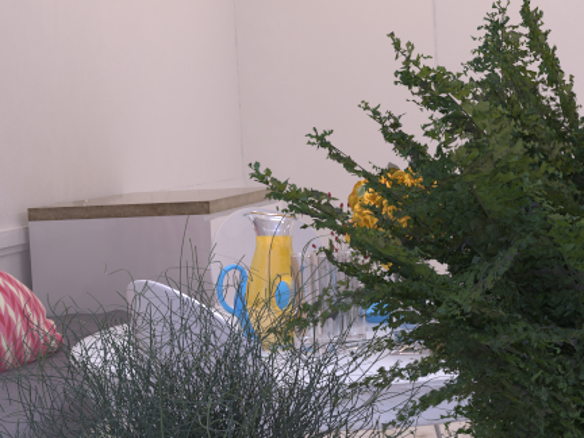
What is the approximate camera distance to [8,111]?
4.13m

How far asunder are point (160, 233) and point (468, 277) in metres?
3.40

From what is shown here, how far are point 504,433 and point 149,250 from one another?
3.32 m

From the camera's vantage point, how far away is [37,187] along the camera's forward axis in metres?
4.33

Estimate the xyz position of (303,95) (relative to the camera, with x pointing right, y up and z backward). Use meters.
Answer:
(0.07, 0.72, -6.96)

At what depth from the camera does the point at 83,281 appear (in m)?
4.12

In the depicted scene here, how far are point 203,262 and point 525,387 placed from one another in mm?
3317

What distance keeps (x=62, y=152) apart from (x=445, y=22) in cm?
304

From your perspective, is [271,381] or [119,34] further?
[119,34]

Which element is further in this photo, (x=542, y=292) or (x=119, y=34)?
(x=119, y=34)

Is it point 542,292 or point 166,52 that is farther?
point 166,52

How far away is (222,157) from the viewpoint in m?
6.66

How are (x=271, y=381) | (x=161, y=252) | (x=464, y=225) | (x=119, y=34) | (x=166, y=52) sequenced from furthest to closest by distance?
(x=166, y=52), (x=119, y=34), (x=161, y=252), (x=271, y=381), (x=464, y=225)

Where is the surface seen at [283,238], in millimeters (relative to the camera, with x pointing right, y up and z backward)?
(-16, -37, -2273)

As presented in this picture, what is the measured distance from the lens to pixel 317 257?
227cm

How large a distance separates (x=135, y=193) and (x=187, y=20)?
58.4 inches

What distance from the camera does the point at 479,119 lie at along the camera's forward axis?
724mm

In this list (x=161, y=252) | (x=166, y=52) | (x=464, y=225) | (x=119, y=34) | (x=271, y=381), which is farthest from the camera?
(x=166, y=52)

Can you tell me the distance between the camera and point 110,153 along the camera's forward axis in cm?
503

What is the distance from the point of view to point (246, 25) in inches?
276

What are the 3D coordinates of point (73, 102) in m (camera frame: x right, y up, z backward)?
(-0.85, 0.46, -4.67)

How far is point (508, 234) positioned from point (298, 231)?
9.03ft

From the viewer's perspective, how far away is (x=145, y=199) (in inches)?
172
